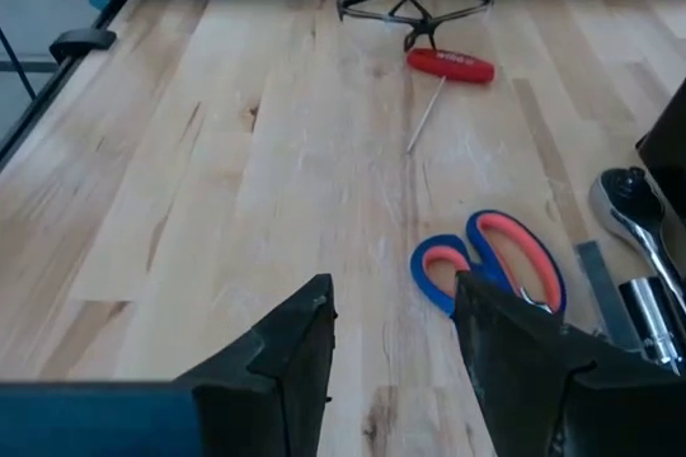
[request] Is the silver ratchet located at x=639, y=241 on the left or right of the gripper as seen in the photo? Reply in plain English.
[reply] To reach the silver ratchet located at x=639, y=241, the hand has to go right.
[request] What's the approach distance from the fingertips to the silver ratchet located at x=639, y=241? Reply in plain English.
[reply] The approach depth from the fingertips to the silver ratchet located at x=639, y=241 is about 128mm.
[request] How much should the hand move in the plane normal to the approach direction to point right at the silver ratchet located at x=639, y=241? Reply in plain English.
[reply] The alignment correction needed for the silver ratchet located at x=639, y=241 in the gripper's own frame is 160mm to the right and 39mm down.
